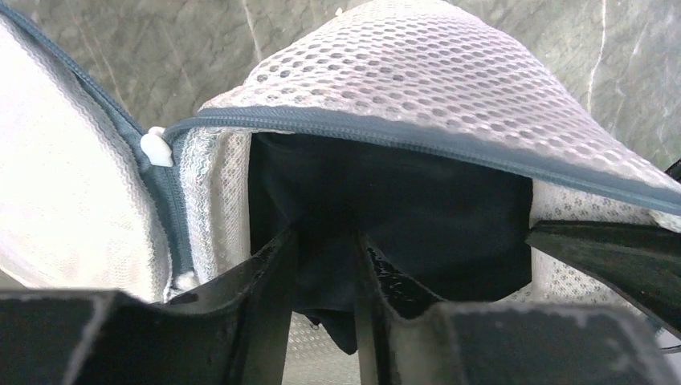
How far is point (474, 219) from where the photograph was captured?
0.468 feet

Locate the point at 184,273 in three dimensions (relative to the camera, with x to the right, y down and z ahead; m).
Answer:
(-0.053, 0.027, 0.118)

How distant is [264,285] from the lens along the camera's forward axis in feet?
0.281

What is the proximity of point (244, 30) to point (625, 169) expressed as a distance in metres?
0.177

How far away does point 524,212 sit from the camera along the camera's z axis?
13.7 cm

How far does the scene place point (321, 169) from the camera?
136 mm

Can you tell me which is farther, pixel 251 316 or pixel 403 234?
pixel 403 234

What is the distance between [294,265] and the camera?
0.132 metres

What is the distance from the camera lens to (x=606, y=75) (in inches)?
9.64

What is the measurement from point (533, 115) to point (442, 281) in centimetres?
9.4

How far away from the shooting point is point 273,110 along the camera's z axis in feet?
0.252

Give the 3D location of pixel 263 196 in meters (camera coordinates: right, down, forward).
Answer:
(-0.029, 0.001, 0.133)

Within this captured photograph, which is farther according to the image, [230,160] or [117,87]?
[117,87]

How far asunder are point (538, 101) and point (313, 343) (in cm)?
21.9

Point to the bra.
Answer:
[386, 200]

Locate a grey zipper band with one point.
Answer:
(401,133)

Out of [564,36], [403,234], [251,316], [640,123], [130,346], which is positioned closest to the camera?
[130,346]

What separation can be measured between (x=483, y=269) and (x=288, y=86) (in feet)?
0.388

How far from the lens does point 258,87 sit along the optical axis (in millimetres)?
85
